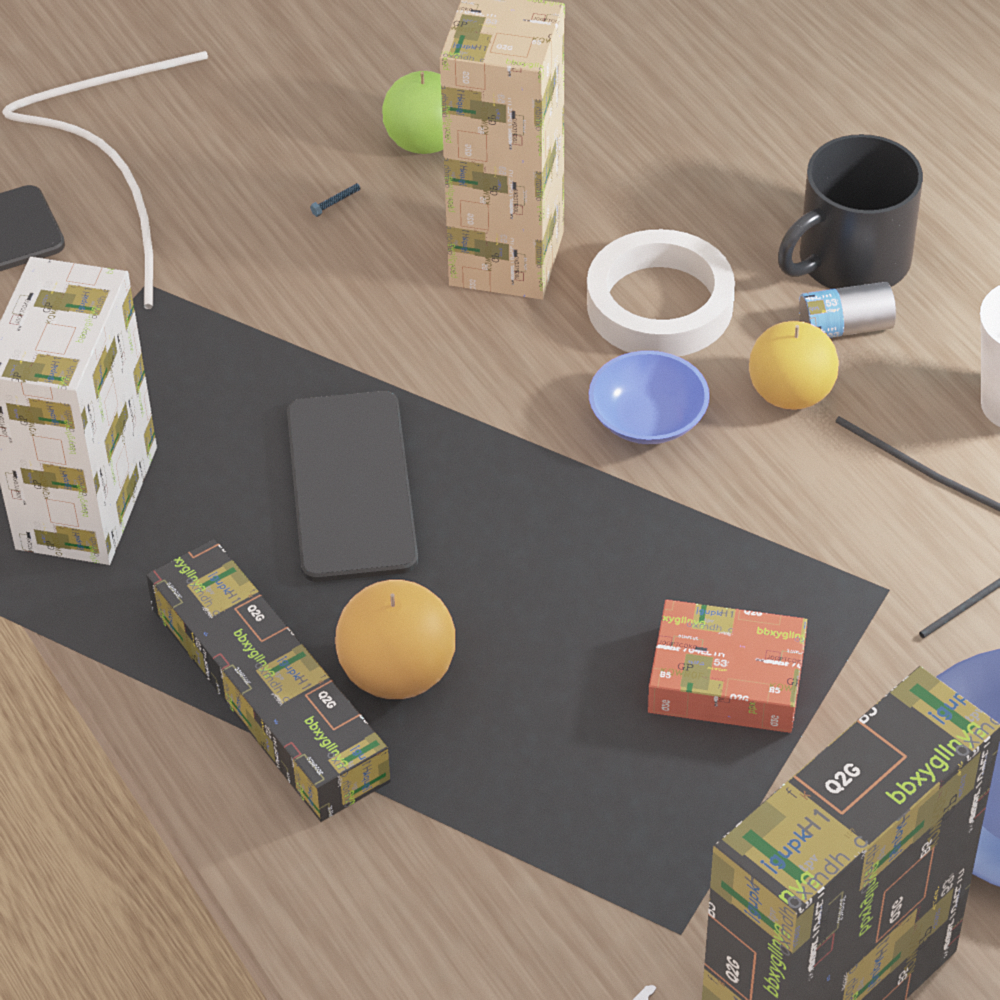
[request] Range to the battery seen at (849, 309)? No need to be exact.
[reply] 194 centimetres
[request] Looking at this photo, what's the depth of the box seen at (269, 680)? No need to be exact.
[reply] 173 centimetres
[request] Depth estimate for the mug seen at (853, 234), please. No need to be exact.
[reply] 195 centimetres
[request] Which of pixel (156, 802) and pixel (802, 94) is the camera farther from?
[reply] pixel (802, 94)
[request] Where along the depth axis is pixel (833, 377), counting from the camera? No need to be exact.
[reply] 190 centimetres
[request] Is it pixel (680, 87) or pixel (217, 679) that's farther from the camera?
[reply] pixel (680, 87)
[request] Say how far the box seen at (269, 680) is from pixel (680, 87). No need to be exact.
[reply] 65 centimetres
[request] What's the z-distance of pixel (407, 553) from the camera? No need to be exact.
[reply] 183 centimetres
